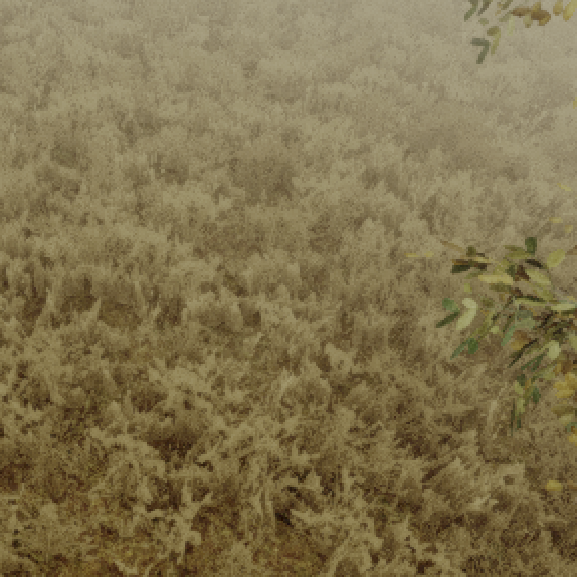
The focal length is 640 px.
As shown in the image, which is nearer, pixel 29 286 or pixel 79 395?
pixel 79 395

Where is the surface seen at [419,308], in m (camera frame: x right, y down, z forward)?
(1.01, 0.12, 5.55)

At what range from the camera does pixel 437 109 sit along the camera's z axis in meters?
7.89

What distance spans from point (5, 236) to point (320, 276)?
2761 millimetres

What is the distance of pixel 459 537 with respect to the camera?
4.26 meters

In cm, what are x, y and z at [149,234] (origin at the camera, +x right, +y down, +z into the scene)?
(-111, -44, 497)

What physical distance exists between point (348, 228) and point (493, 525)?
253 centimetres

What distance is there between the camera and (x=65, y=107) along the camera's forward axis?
6003 mm

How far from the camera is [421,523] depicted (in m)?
4.41

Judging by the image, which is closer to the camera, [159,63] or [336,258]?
[336,258]

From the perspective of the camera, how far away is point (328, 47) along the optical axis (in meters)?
8.25

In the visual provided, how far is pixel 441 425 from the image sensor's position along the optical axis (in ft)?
15.2

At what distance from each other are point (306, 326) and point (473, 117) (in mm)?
3603

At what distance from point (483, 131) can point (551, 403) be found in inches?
131

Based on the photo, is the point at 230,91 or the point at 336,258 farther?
the point at 230,91

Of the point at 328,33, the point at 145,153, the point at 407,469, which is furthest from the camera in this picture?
the point at 328,33

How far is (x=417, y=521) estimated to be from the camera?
178 inches

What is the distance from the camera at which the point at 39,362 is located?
13.4 feet

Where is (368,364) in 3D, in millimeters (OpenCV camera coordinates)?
(534, 513, 4908)

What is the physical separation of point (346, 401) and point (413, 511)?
2.60 feet

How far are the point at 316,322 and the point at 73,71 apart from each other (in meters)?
4.31

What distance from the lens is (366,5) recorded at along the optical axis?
9387 millimetres

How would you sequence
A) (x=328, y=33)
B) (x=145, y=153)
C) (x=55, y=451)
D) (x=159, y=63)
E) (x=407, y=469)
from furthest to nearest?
1. (x=328, y=33)
2. (x=159, y=63)
3. (x=145, y=153)
4. (x=407, y=469)
5. (x=55, y=451)
